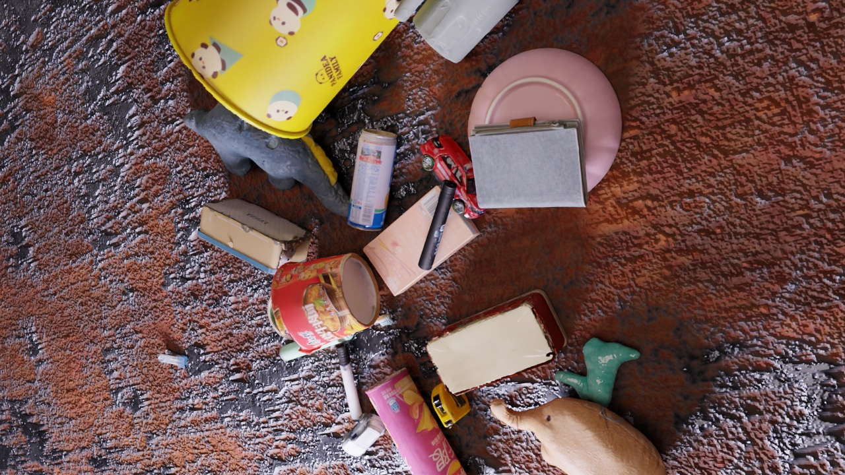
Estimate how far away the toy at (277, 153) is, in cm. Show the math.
Edges: (184, 123), (340, 184)
Physical size ≈ 25.1 cm
Size in pixels = √((340 - 184)² + (184 - 123)²) = 168 px
Focal length ≈ 610 px
Depth = focal length · physical size / size in pixels = 610 · 25.1 / 168 = 91.1 cm
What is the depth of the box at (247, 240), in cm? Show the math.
Edges: (202, 208), (306, 259)
Physical size ≈ 18.0 cm
Size in pixels = √((306 - 202)² + (259 - 208)²) = 116 px
Depth = focal length · physical size / size in pixels = 610 · 18.0 / 116 = 94.7 cm
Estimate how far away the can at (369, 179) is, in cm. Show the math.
Edges: (379, 129), (364, 230)
Physical size ≈ 14.1 cm
Size in pixels = √((379 - 364)² + (230 - 129)²) = 102 px
Depth = focal length · physical size / size in pixels = 610 · 14.1 / 102 = 84.3 cm
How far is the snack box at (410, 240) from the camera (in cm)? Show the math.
Edges: (384, 283), (468, 219)
Physical size ≈ 14.7 cm
Size in pixels = √((468 - 384)² + (283 - 219)²) = 106 px
Depth = focal length · physical size / size in pixels = 610 · 14.7 / 106 = 84.6 cm
